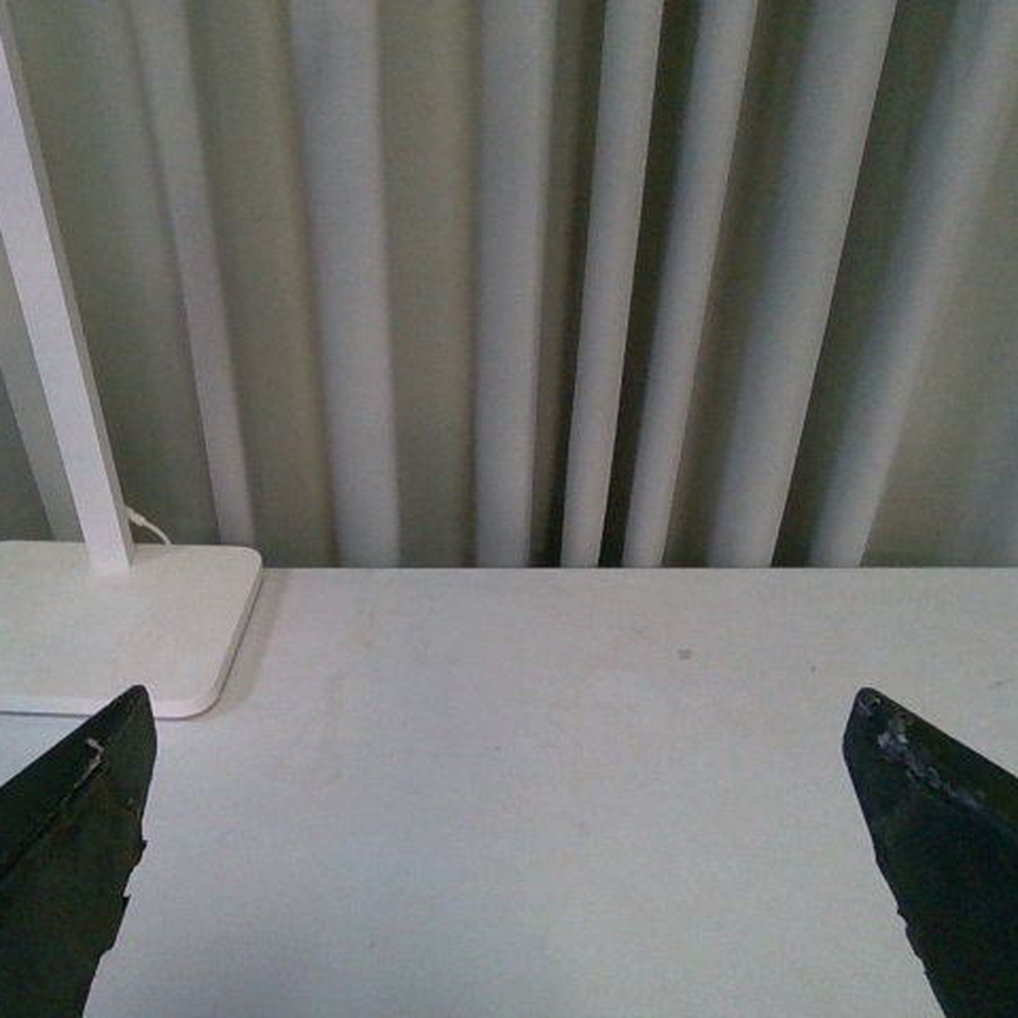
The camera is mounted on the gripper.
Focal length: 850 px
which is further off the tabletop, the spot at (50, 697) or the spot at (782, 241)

The spot at (782, 241)

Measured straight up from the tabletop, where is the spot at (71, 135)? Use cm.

Roughly 27.9 cm

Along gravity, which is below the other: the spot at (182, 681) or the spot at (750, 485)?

The spot at (182, 681)

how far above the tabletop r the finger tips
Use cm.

Roughly 25.5 cm

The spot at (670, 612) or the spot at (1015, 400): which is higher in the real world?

The spot at (1015, 400)

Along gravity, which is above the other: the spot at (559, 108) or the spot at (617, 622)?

The spot at (559, 108)

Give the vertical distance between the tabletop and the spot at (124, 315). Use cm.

Roughly 16.8 cm

